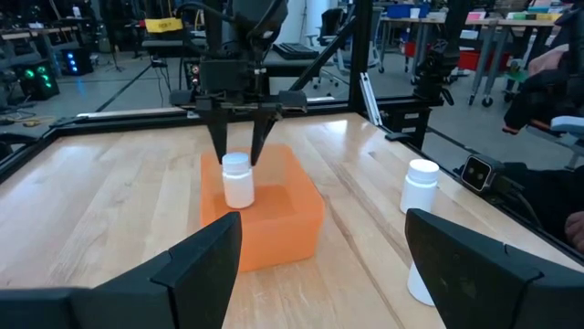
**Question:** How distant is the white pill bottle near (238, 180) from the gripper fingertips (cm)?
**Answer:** ~28.7 cm

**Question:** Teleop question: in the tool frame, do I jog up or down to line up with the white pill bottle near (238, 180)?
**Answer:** down

